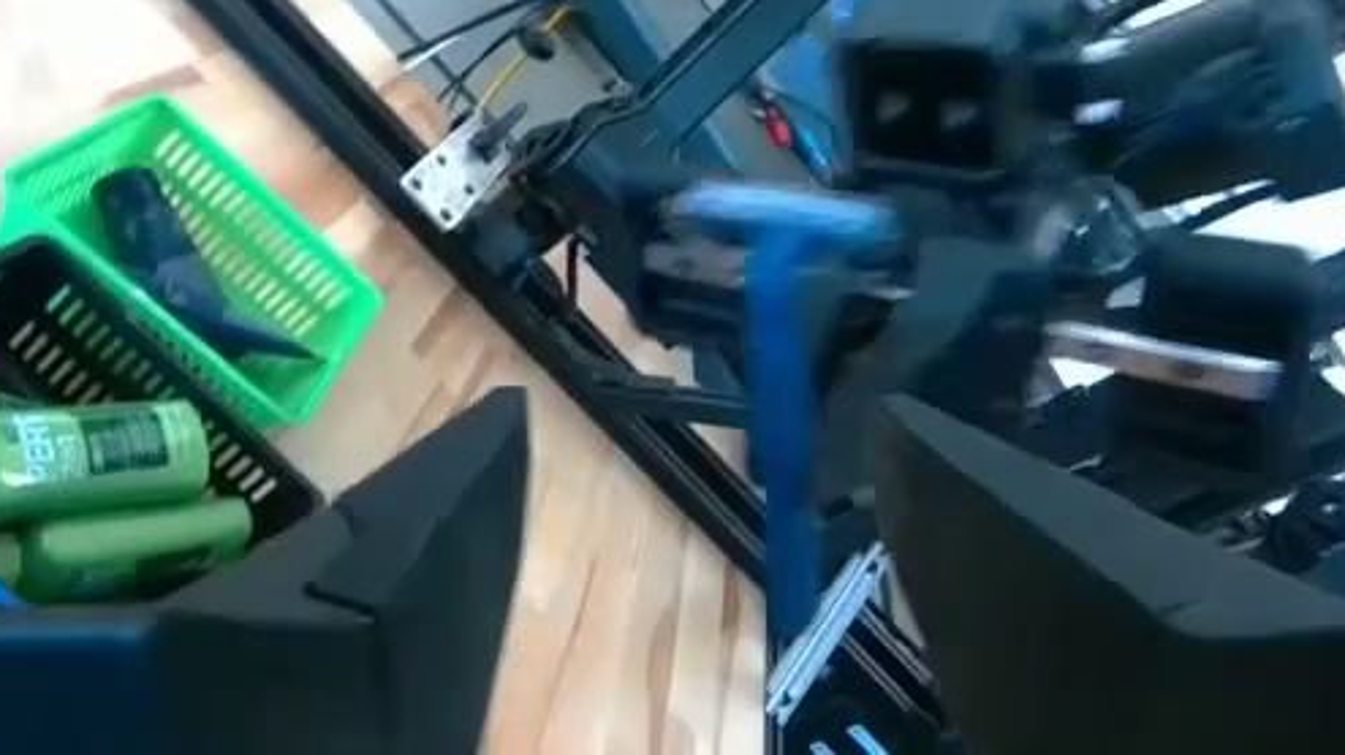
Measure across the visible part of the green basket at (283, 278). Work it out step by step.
Actual size ≈ 15.5 cm
Opposite edges: (47, 147), (347, 359)
Size in the image = √((347 − 47)² + (359 − 147)²) = 367 px
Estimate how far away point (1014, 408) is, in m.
0.220
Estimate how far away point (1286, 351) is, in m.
0.196
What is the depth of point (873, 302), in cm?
24.2
